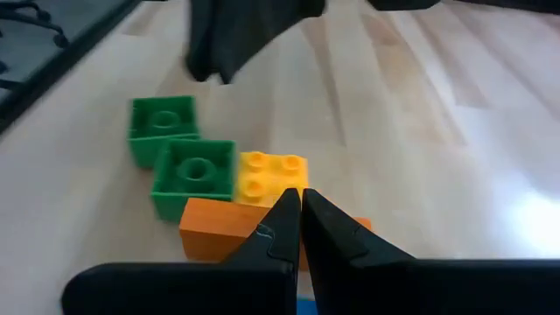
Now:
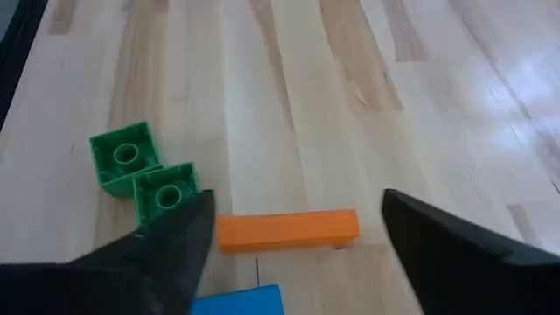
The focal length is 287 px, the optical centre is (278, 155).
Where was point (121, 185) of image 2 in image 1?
[149, 145]
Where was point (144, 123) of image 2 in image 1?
[189, 98]
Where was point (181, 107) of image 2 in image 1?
[228, 104]
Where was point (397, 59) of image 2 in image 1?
[457, 103]
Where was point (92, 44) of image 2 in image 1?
[158, 45]
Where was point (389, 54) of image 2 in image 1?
[448, 97]
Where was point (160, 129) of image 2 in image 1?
[202, 118]
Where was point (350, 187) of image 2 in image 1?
[409, 211]
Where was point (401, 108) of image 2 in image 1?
[464, 144]
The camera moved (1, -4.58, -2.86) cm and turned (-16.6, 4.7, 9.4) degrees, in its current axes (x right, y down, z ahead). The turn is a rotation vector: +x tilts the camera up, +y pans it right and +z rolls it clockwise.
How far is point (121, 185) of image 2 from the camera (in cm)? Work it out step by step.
In image 1: (149, 145)
Lens distortion: small
With the camera's turn undone = (149, 145) rotated by (16.6, -4.7, -9.4) degrees = (106, 82)
Shift in y = 82 − 185 = -103 px
Pixels from centre = 82 − 155 = -73 px
Depth = (focal length × move down − pixels from centre × move ahead) ÷ shift = (287 × (-4.58) − (-73) × (-2.86)) ÷ (-103) = (-1314.46 − 208.78) ÷ (-103) = -1523.24 ÷ (-103) = 14.8 cm
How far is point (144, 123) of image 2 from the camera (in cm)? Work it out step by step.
In image 1: (189, 98)
Lens distortion: small
With the camera's turn undone = (189, 98) rotated by (16.6, -4.7, -9.4) degrees = (135, 21)
Shift in y = 21 − 123 = -102 px
Pixels from centre = 21 − 155 = -134 px
Depth = (focal length × move down − pixels from centre × move ahead) ÷ shift = (287 × (-4.58) − (-134) × (-2.86)) ÷ (-102) = (-1314.46 − 383.24) ÷ (-102) = -1697.7 ÷ (-102) = 16.6 cm
